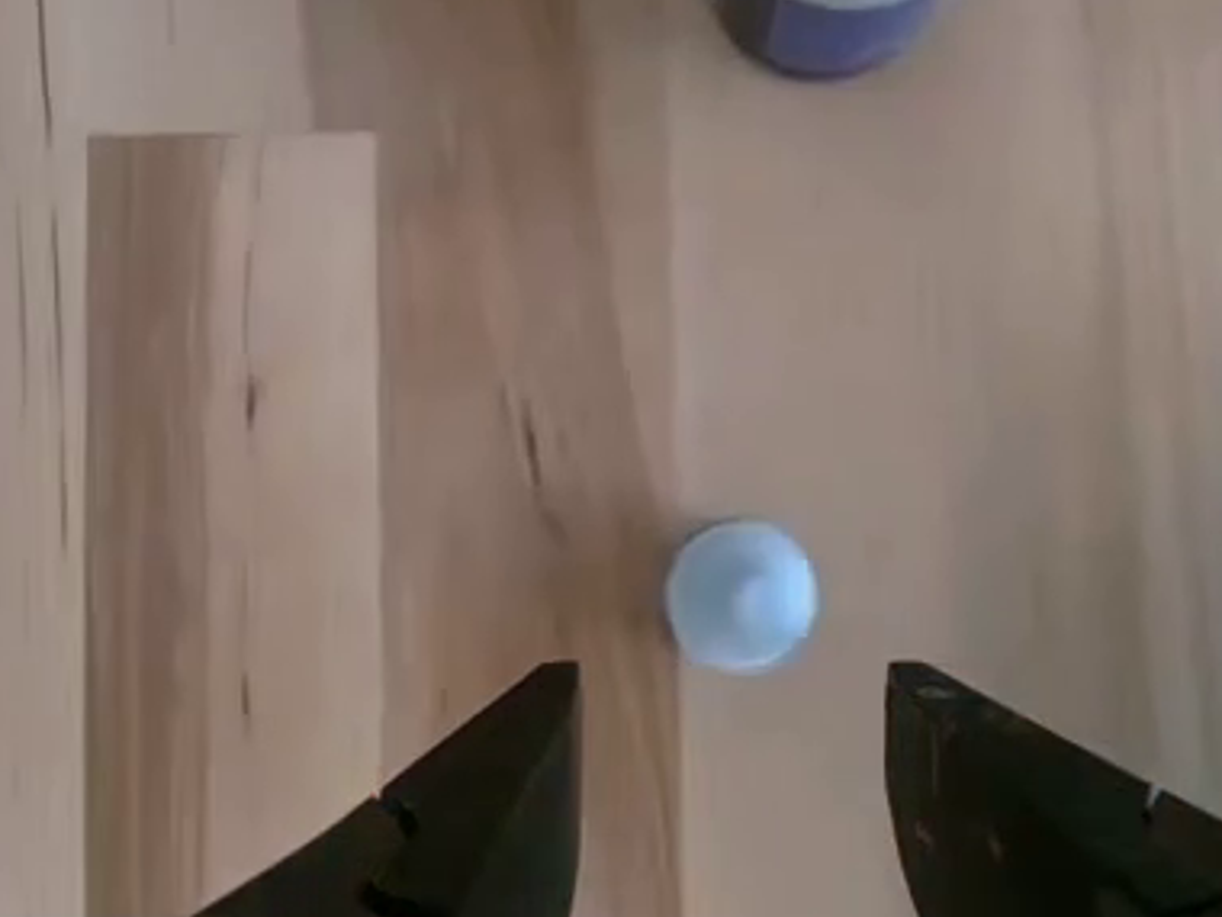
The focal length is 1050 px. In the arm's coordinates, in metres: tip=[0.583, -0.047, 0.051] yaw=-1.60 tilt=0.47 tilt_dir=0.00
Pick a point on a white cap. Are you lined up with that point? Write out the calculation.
White cap: pixel (738, 590)
Where the gripper would land: (717, 683)
Offset right in the image ≈ 0.001 m
Offset up in the image ≈ 0.013 m
Image right, in the arm's axes = (cos(yaw), sin(yaw)) = (cos(-1.60), sin(-1.60)) = (-0.029, -1.000)
Image up, in the arm's axes = (-sin(yaw), cos(yaw)) = (1.000, -0.029)
Move = offset right * image right + offset up * image up = 0.001 * (-0.029, -1.000) + 0.013 * (1.000, -0.029) = (0.013, -0.001) m
Goal = tip + move = (0.583, -0.047) + (0.013, -0.001) = (0.596, -0.048) m
Length of the move = sqrt(0.013^2 + (-0.001)^2) = 0.013 m
Lined up (within 0.02 m)? 0.013 < 0.02, so yes
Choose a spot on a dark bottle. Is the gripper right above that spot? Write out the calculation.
Dark bottle: pixel (824, 1)
Where the gripper would land: (717, 683)
Offset right in the image ≈ 0.013 m
Offset up in the image ≈ 0.092 m
Image right, in the arm's axes = (cos(yaw), sin(yaw)) = (cos(-1.60), sin(-1.60)) = (-0.029, -1.000)
Image up, in the arm's axes = (-sin(yaw), cos(yaw)) = (1.000, -0.029)
Move = offset right * image right + offset up * image up = 0.013 * (-0.029, -1.000) + 0.092 * (1.000, -0.029) = (0.092, -0.016) m
Goal = tip + move = (0.583, -0.047) + (0.092, -0.016) = (0.675, -0.063) m
Length of the move = sqrt(0.092^2 + (-0.016)^2) = 0.093 m
Lined up (within 0.02 m)? 0.093 >= 0.02, so no
